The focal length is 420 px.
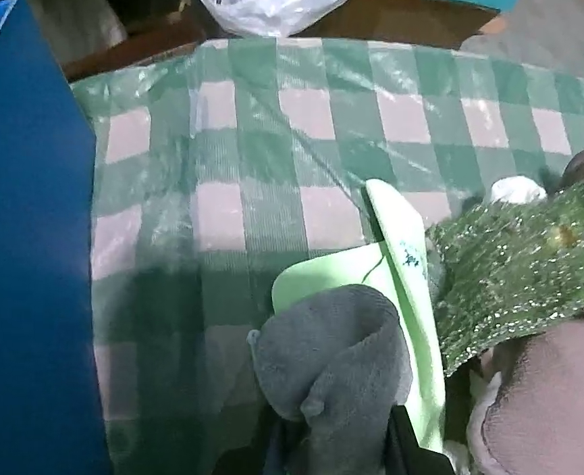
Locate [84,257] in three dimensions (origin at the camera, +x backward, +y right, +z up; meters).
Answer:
(-0.187, -0.103, -0.006)

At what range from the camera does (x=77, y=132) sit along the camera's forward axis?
0.638 ft

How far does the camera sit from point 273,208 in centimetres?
20.0

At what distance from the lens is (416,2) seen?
0.41 meters

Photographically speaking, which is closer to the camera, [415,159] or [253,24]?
[415,159]

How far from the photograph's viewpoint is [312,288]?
186 mm

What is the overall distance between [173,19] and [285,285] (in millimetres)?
657

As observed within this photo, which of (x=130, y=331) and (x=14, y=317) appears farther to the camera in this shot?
(x=130, y=331)

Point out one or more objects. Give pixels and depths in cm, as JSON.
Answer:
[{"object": "grey sock", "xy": [334, 354], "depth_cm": 10.2}]

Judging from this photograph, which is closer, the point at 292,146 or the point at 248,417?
the point at 248,417

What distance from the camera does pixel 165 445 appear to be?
0.15 m

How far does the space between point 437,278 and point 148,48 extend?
583 mm

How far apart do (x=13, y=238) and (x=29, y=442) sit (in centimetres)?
6.5

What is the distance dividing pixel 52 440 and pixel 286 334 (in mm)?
89

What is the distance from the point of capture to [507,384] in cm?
13.3

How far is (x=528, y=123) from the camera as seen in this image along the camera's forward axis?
9.83 inches

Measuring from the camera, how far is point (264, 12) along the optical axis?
37.8cm

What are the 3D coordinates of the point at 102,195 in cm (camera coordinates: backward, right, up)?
(-21.0, -10.3, 2.6)
